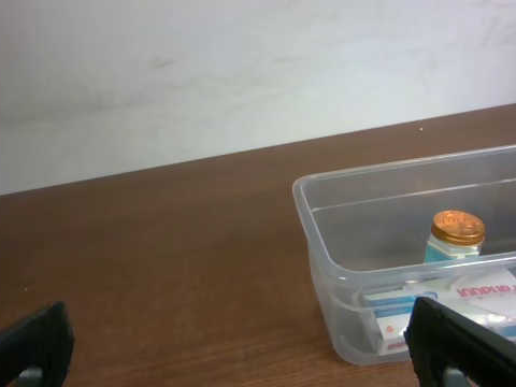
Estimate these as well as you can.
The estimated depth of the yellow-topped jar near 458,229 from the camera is 29.7 cm.
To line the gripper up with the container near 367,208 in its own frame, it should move 11.6 cm right and 8.3 cm down.
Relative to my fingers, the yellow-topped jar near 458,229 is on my right.
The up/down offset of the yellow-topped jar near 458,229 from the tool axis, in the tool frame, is 8.6 cm down.
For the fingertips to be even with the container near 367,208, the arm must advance 21.7 cm.
